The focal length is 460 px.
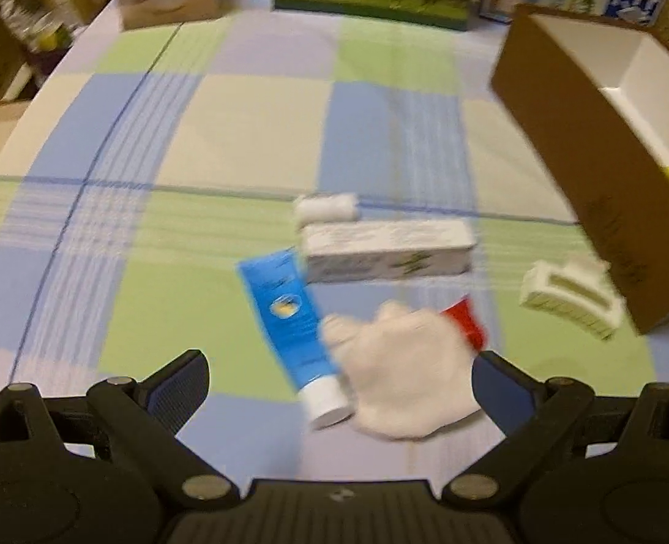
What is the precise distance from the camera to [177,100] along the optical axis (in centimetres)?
43.1

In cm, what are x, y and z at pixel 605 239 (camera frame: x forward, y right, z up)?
(35.6, 24.1, 2.6)

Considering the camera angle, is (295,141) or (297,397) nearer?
(297,397)

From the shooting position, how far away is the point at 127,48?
0.477 metres

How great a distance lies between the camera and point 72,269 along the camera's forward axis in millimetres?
322

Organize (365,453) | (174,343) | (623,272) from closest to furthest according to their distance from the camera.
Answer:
(365,453) → (174,343) → (623,272)

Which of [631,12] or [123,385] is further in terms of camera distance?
[631,12]

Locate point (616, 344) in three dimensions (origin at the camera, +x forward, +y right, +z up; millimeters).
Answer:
(324, 233, -63)

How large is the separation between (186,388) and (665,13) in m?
0.834

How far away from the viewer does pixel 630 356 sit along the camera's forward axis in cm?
31.8

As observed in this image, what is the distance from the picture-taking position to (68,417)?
8.4cm

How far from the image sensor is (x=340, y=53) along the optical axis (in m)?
0.494

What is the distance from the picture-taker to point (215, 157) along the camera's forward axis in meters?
0.394

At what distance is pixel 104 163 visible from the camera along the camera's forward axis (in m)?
0.380

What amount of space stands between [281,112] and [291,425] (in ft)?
0.980

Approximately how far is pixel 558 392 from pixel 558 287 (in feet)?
0.889

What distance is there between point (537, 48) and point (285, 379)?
38.3 centimetres
